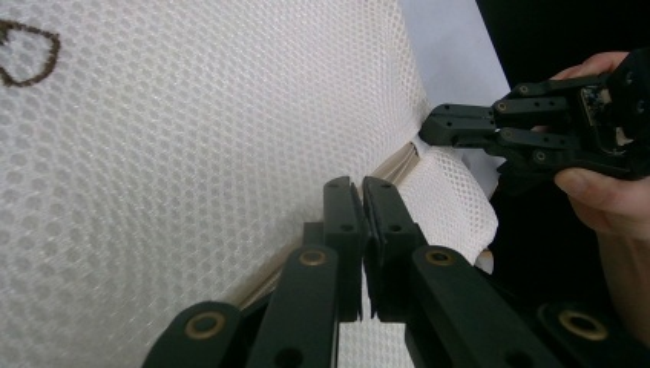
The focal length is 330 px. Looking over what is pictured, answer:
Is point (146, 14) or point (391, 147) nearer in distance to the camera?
point (146, 14)

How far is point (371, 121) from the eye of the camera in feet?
0.56

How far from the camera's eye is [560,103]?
201mm

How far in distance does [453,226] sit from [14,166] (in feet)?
0.61

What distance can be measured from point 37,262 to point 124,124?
41mm

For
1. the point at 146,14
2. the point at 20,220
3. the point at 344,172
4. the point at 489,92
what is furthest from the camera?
the point at 489,92

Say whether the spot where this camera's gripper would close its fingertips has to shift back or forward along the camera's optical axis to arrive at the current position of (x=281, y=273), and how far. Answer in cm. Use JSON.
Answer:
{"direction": "back", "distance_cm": 4.7}

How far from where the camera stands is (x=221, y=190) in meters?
0.11

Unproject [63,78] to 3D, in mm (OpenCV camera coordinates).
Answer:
(-69, -28, 87)

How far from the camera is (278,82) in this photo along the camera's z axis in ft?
0.45

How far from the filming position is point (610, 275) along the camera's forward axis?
0.28 m

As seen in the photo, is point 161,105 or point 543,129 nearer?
point 161,105

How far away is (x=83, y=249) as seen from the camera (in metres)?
0.08

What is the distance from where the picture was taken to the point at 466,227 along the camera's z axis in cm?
19.9

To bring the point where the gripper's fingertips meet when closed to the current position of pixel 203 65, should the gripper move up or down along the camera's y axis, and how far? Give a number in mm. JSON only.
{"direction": "up", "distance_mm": 49}

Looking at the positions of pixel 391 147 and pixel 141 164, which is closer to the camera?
pixel 141 164

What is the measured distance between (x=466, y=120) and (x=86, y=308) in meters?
0.20

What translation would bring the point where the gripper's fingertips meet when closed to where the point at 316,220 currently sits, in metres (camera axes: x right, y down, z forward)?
(-0.013, 0.006, 0.015)

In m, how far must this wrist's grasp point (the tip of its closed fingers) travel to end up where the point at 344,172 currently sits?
0.04

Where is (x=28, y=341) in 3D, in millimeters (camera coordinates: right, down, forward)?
(-67, 35, 74)

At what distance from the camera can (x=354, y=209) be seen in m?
0.09

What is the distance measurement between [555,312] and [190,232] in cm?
9.3

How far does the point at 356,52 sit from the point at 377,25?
0.092 ft

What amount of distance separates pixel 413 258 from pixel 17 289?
0.289 feet

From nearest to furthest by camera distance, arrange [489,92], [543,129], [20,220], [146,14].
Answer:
[20,220] < [146,14] < [543,129] < [489,92]

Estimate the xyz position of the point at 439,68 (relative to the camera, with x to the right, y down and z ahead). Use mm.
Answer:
(86, -87, 250)

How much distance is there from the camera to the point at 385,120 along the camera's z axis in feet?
0.58
